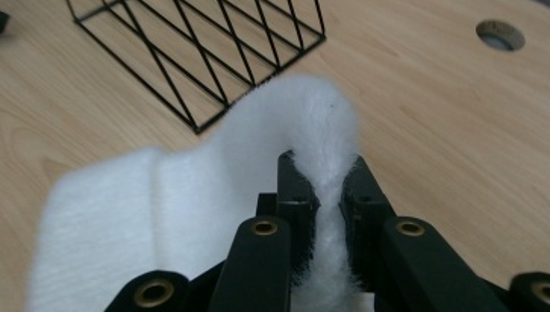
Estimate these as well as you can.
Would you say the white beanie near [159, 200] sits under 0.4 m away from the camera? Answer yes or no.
Yes
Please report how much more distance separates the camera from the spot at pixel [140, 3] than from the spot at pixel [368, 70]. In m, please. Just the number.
0.047
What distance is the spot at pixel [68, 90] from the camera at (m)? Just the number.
0.285
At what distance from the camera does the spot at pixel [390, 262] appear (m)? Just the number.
0.066
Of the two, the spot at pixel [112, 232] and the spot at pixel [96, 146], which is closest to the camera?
spot at pixel [112, 232]
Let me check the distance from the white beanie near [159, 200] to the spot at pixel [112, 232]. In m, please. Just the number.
0.034
